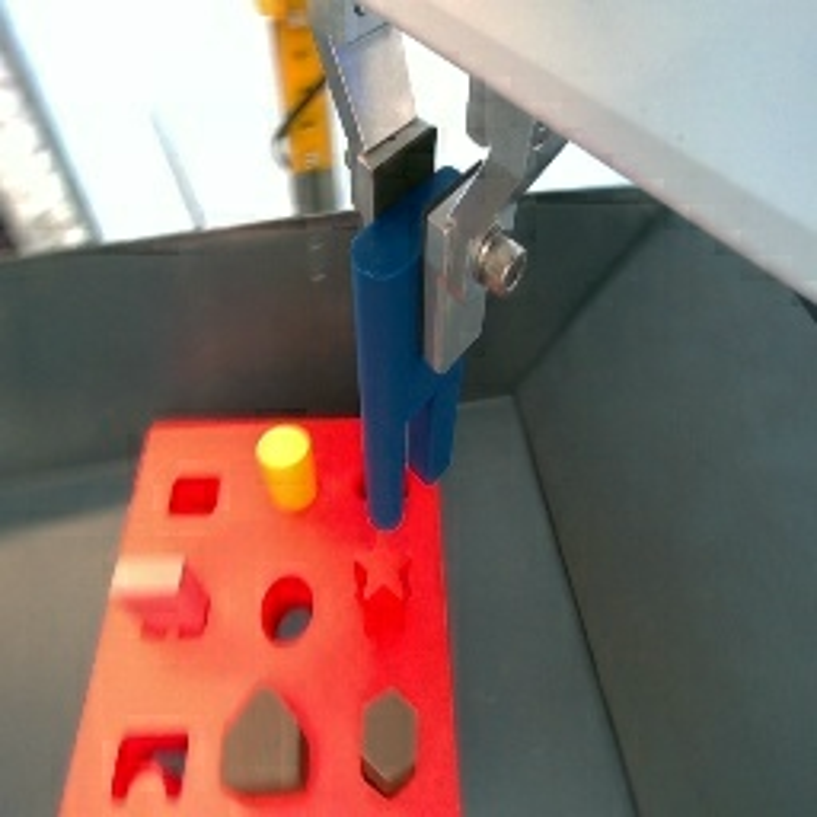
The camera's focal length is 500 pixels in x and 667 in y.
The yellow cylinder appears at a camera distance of 13 in.
